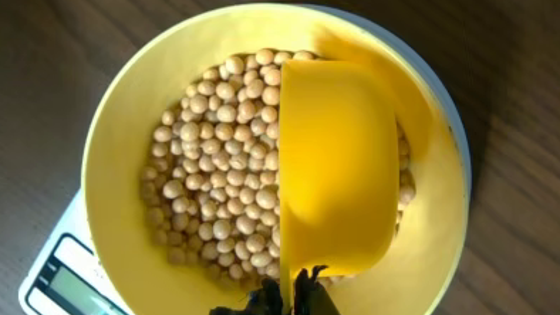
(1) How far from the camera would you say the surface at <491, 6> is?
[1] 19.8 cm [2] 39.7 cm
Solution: 1
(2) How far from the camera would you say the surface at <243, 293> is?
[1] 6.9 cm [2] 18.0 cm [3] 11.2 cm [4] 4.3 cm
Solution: 2
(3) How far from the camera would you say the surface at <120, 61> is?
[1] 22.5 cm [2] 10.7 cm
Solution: 1
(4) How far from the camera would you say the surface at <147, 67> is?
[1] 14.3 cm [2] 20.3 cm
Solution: 1
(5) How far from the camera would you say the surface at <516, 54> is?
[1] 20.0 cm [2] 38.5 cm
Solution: 1
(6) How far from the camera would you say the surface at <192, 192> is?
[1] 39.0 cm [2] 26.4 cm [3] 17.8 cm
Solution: 3
